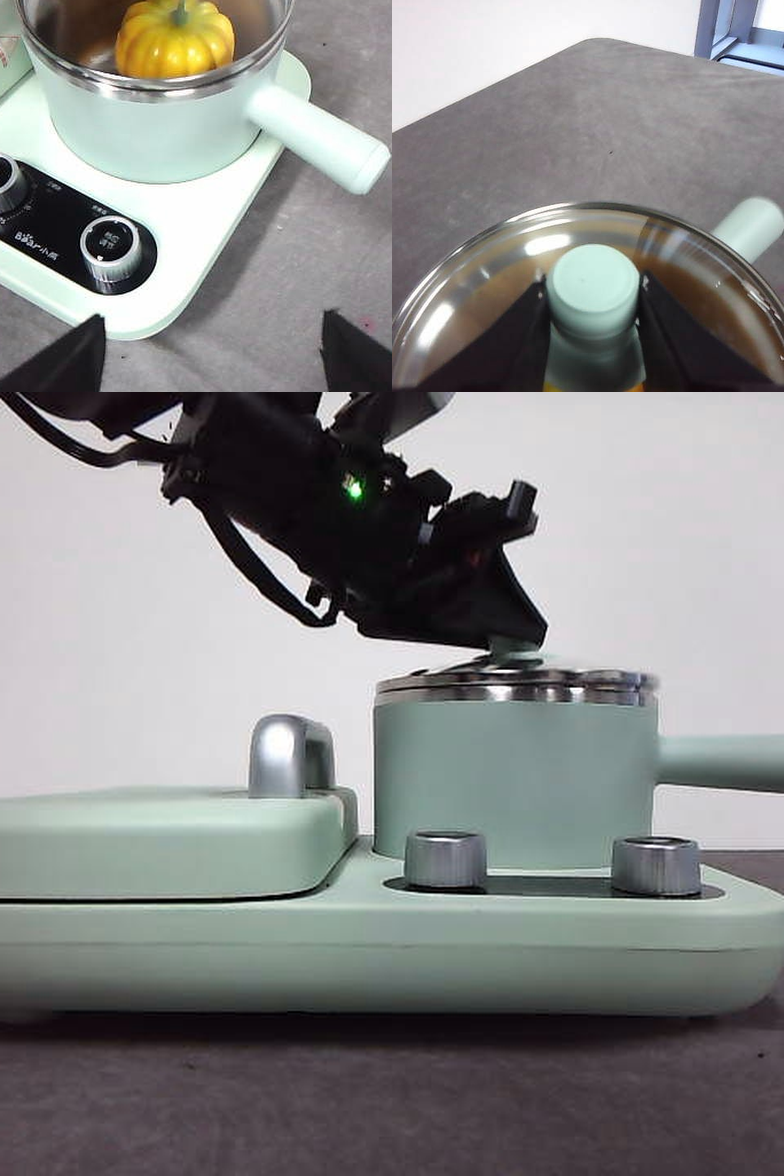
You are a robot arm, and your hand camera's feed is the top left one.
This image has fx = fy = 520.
### To point directly at the yellow-orange pumpkin at [176, 39], which way does the arm need to shift in the wrist camera view, upward or downward?
The gripper should go up.

### Where do I need to move, side to side and up and down, to be pointing at the steamer at [159, 127]? [meters]
0.030 metres to the left and 0.009 metres up should do it.

### If I wanted my jaws lined up with the yellow-orange pumpkin at [176, 39], how far would I slide sideways? [meters]
0.023 metres to the left or so.

### How far should I advance the hand so its fingertips are level with the yellow-orange pumpkin at [176, 39]? [meters]
It's 0.244 metres.

### How far forward is the steamer at [159, 127], measured from the fingertips along where the gripper points? [meters]
Looks like 0.176 metres.

